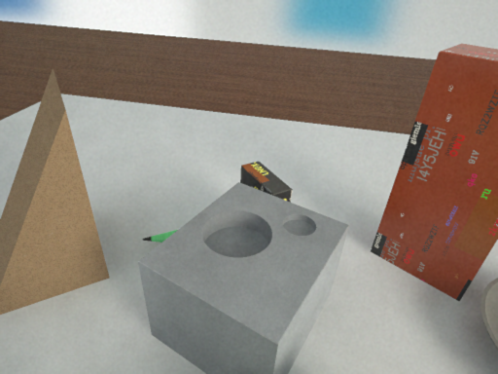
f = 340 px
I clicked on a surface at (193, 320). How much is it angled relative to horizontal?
About 90°
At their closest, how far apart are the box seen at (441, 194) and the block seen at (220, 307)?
About 7.5 centimeters
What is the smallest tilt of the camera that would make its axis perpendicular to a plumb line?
About 33°
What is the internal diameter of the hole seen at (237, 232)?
About 5.0 centimeters
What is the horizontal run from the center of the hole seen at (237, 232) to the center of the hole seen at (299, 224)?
About 4.7 centimeters
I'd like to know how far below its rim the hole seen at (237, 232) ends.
About 1.6 centimeters
